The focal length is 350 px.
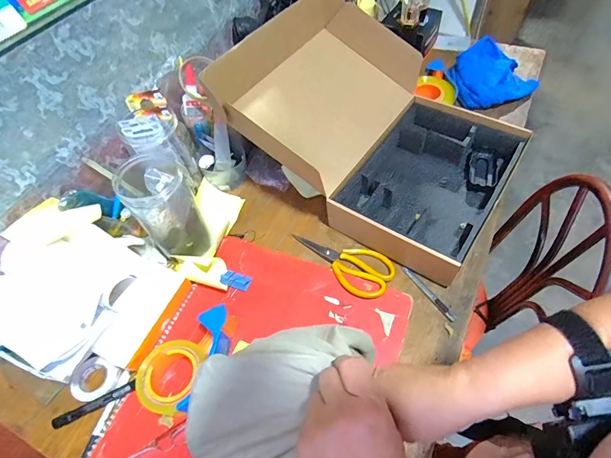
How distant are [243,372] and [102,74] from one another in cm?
56.7

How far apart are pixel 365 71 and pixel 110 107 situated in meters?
0.515

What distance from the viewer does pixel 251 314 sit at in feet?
1.958

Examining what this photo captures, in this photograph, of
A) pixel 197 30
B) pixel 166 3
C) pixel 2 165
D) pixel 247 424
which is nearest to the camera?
pixel 247 424

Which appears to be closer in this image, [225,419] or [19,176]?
[225,419]

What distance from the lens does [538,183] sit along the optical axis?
1641mm

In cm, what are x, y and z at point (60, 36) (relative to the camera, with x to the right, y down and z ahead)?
(-36.1, -28.5, 54.9)

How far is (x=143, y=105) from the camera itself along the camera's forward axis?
614 mm

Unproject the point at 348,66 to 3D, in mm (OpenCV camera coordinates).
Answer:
(98, -360, 781)

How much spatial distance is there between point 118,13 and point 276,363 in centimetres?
62.9

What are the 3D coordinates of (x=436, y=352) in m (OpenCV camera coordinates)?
(0.209, 0.195, 0.538)

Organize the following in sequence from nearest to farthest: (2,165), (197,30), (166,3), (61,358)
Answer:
1. (61,358)
2. (2,165)
3. (166,3)
4. (197,30)

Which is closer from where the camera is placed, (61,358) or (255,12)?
(61,358)

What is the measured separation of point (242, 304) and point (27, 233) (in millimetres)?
351

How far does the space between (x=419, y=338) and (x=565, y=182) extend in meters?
0.425

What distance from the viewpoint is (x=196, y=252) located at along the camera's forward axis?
2.193 ft

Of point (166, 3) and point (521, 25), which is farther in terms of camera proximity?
point (521, 25)

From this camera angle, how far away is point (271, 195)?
0.753 m

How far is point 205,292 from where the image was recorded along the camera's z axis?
24.72 inches

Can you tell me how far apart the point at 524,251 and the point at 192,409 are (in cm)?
137.4

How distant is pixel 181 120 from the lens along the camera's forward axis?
2.472 feet

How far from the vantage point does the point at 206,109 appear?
76.2 centimetres

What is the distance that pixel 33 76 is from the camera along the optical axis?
1.747 ft
